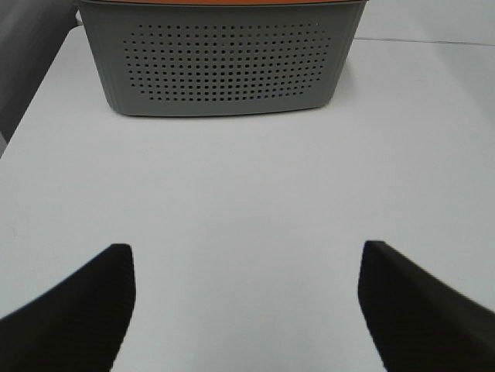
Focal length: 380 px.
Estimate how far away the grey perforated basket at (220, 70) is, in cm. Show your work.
True span ≈ 32.3 cm
Edges: (93, 58), (346, 58)
Span in the image = 346 - 93 = 253 px
Distance from the camera = focal length · true span / span in the image = 380 · 32.3 / 253 = 48.5 cm
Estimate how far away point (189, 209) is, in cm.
44.0
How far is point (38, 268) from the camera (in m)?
0.382
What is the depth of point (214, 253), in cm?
40.5
